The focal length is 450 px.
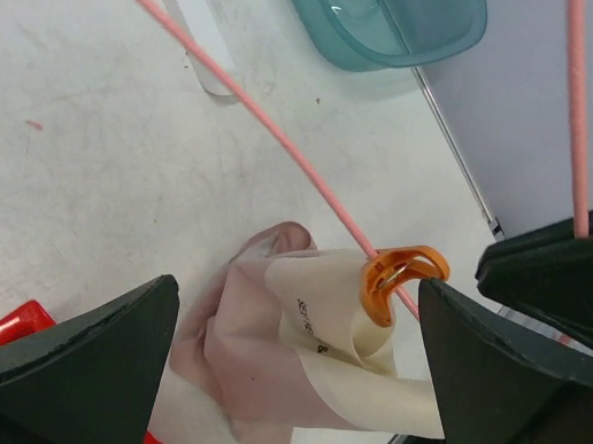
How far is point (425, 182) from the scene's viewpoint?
54.6cm

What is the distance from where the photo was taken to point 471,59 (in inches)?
23.61

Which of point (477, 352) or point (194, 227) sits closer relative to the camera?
point (477, 352)

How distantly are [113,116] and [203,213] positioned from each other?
104 millimetres

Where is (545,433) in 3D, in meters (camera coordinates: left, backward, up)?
(-0.038, -0.066, -0.032)

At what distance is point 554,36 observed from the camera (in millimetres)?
520

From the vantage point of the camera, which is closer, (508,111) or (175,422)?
(175,422)

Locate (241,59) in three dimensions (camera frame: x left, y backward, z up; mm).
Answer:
(52, -440, 157)

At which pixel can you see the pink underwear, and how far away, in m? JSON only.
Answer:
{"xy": [249, 355], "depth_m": 0.285}

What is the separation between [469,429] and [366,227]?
384 millimetres

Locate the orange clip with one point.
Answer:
[400, 280]

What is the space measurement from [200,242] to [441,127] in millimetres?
372

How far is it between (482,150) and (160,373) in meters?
0.612

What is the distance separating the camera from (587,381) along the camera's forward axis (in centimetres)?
6.4

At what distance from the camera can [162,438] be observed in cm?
32.7

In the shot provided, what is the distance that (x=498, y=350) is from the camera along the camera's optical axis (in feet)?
0.275

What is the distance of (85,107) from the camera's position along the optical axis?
0.353m

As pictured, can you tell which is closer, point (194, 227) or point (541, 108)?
point (194, 227)

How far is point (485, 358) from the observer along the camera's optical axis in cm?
8.9
